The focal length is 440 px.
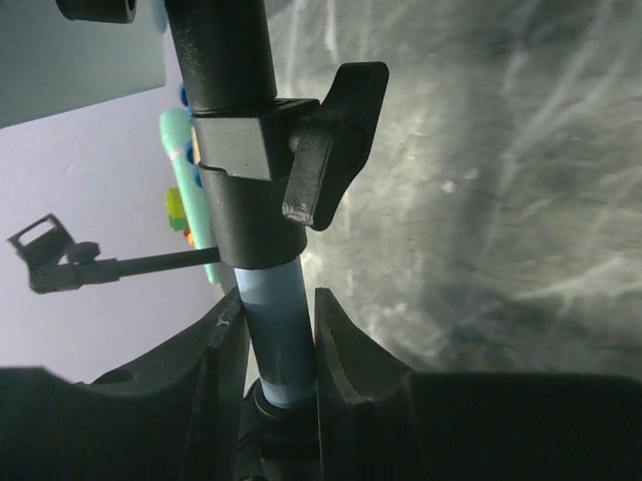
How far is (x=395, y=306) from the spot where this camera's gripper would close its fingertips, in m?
0.047

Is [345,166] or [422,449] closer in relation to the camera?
[422,449]

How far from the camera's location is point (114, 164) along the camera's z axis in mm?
638

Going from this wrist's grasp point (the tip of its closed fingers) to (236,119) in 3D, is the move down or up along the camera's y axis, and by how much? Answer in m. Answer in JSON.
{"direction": "up", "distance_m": 0.044}

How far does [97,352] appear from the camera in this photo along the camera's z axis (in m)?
0.682

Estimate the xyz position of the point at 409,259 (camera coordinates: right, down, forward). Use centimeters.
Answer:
(3.1, 0.6, 15.4)

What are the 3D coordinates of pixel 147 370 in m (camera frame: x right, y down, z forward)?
(-0.030, 0.022, 0.073)

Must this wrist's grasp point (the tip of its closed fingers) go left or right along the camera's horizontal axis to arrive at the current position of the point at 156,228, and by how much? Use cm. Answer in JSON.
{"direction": "left", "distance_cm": 24.8}

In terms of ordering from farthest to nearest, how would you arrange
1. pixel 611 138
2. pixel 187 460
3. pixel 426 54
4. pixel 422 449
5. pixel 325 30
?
1. pixel 325 30
2. pixel 426 54
3. pixel 611 138
4. pixel 187 460
5. pixel 422 449

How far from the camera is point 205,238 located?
51.6 centimetres

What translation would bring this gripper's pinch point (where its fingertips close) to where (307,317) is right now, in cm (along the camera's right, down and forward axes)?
(1.0, 0.5, -2.0)

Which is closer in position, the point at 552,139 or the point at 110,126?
the point at 552,139

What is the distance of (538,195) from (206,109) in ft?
0.258

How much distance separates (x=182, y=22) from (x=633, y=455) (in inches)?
4.01

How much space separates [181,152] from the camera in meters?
0.538

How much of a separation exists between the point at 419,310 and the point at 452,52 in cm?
8.3

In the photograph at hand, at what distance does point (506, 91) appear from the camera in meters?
0.104

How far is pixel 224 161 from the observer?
10.1 centimetres

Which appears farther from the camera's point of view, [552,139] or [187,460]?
[552,139]

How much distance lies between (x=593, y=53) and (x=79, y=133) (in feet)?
2.213

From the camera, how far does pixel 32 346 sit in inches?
25.22

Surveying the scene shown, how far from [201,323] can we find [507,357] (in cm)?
8.1

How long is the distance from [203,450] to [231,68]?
7.7cm

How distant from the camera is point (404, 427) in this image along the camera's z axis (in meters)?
0.034

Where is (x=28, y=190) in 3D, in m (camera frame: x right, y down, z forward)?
(-0.421, -0.071, 0.598)

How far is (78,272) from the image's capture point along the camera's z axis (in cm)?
37.9

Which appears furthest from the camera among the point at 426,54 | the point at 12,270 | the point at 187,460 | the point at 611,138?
the point at 12,270
